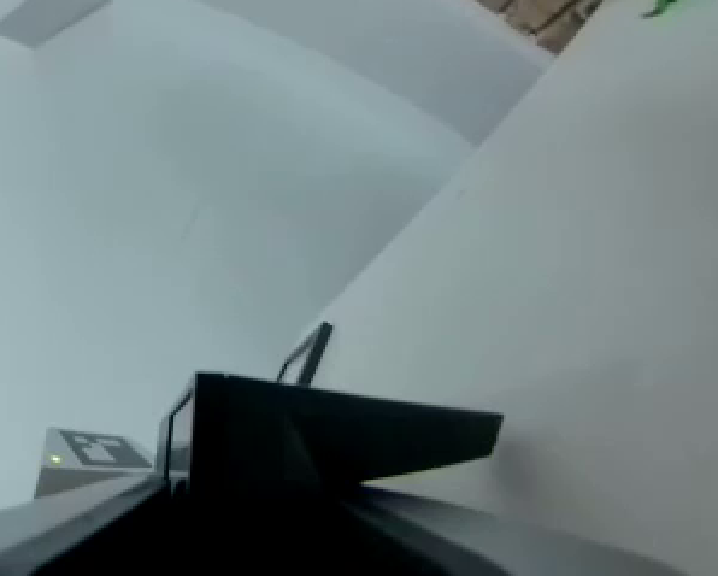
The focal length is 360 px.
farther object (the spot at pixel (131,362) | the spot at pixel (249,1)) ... The spot at pixel (131,362)
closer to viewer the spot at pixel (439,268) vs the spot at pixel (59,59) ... The spot at pixel (439,268)
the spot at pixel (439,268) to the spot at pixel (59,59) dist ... 91 centimeters
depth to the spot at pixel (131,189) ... 65 centimeters
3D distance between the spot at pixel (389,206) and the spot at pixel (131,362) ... 68 centimeters
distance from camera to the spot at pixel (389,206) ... 71 centimeters
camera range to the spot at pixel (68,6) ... 49 centimeters
